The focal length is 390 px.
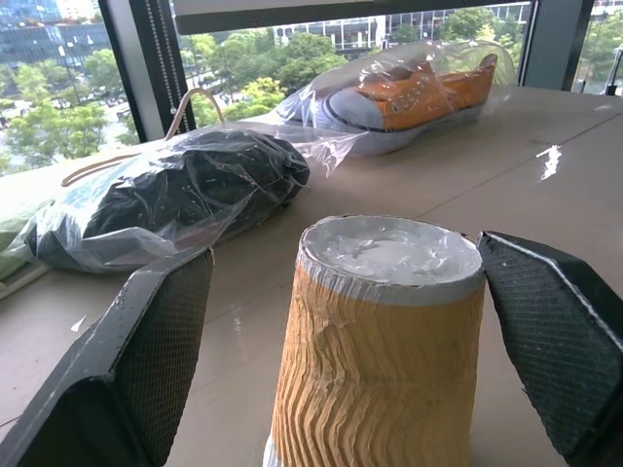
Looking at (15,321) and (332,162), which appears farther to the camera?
(332,162)

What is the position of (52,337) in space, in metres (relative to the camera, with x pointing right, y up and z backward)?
(-0.139, -0.056, -0.203)

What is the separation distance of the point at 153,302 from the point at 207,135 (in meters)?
0.235

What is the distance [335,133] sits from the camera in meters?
0.385

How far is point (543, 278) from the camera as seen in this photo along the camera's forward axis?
2.89 inches

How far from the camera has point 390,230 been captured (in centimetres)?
12.1

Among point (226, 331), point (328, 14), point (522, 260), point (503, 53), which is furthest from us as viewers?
point (328, 14)

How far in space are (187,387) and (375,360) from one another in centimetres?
4.2

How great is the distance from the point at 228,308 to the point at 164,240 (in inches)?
2.04

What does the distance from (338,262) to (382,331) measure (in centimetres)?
2.0

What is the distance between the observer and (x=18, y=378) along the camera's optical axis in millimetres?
179

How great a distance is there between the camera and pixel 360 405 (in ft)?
0.303

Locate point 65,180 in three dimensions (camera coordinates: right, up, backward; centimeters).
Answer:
(-24.7, 5.3, -38.1)

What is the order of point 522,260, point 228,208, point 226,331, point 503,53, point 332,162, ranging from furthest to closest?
point 503,53
point 332,162
point 228,208
point 226,331
point 522,260

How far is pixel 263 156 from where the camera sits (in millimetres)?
271

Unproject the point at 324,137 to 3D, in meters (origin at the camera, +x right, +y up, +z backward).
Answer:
(0.013, 0.097, -0.387)

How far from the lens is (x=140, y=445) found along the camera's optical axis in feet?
0.203

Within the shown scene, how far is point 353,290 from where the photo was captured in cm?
8.9

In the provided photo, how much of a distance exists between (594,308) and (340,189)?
0.298 m

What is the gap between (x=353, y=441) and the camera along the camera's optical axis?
0.093m

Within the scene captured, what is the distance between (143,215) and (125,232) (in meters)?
0.016

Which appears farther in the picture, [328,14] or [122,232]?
[328,14]

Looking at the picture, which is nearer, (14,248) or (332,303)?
(332,303)
